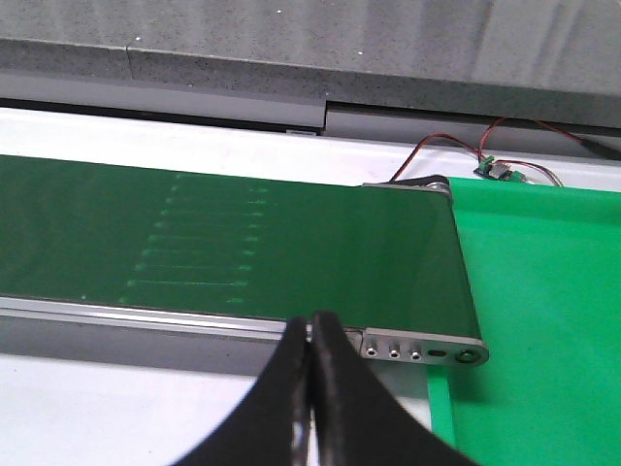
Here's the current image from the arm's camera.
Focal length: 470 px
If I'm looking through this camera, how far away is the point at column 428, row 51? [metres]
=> around 0.522 metres
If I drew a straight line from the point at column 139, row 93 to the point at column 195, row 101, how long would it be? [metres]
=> around 0.062 metres
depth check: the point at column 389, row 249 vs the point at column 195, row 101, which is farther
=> the point at column 195, row 101
